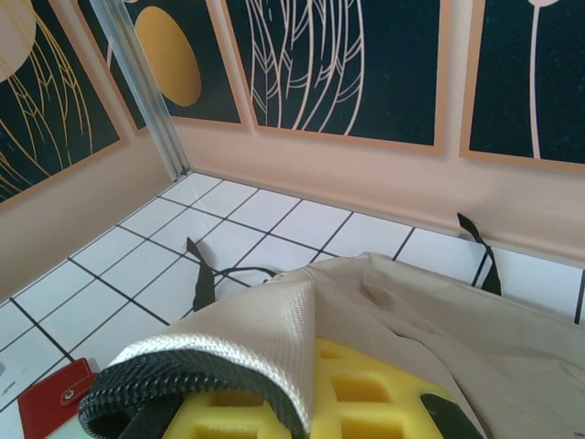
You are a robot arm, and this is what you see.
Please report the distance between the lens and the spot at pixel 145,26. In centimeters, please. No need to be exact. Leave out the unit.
66
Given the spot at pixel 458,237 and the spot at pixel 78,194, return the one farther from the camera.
spot at pixel 78,194
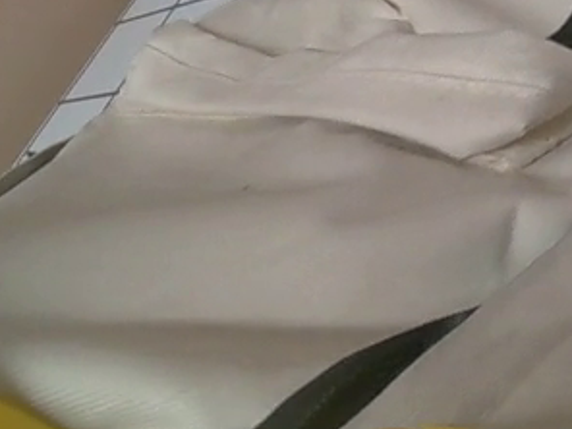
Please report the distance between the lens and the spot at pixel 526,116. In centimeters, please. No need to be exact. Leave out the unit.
21
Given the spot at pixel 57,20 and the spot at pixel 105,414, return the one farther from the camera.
spot at pixel 57,20
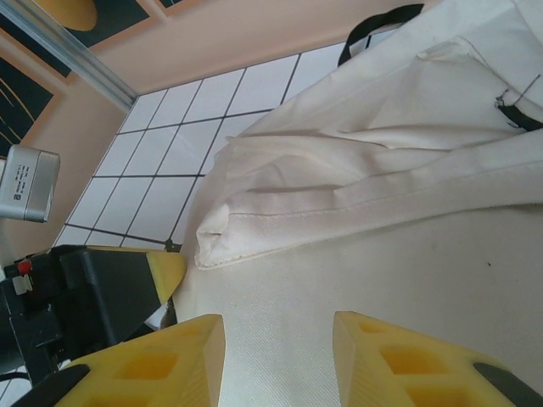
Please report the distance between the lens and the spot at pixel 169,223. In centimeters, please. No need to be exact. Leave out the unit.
44
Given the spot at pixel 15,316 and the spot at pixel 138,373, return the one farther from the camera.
spot at pixel 15,316
